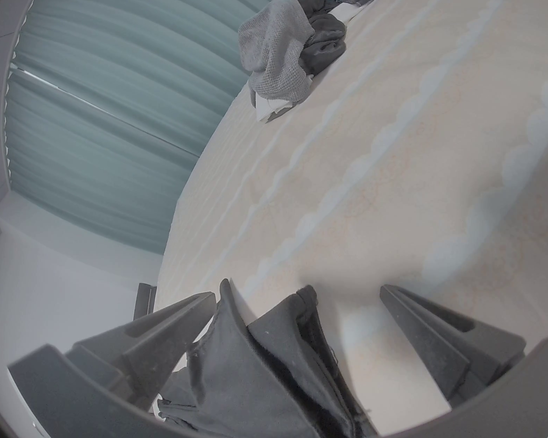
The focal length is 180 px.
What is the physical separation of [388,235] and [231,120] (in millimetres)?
736

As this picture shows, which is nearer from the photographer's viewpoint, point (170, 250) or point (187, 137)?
point (170, 250)

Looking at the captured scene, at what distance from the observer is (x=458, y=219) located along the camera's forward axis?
0.057 meters

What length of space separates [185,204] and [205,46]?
3.599 feet

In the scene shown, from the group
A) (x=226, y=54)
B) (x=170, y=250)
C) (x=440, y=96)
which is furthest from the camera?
(x=226, y=54)

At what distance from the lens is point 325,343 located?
0.308 feet

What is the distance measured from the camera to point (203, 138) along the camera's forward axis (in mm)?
1369

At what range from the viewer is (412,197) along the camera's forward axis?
0.259ft

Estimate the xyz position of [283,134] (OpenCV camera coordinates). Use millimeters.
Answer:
(11, -110, 221)

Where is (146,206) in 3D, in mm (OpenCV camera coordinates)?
(-1398, -109, 1766)

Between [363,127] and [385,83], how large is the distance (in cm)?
4.7

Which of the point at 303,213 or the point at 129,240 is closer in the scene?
the point at 303,213

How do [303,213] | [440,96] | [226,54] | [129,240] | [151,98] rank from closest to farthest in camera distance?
[440,96]
[303,213]
[226,54]
[151,98]
[129,240]

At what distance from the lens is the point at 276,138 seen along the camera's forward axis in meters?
0.234

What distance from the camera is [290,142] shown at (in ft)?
0.651

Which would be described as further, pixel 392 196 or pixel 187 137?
pixel 187 137

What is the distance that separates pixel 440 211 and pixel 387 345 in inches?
2.77

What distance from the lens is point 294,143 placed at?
19.1 centimetres

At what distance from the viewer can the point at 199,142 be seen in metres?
1.389

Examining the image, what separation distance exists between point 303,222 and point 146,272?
260.7 centimetres

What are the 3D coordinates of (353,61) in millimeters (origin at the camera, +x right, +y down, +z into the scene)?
(88, -180, 150)

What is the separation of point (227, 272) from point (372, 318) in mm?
184

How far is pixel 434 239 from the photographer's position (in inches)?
2.57
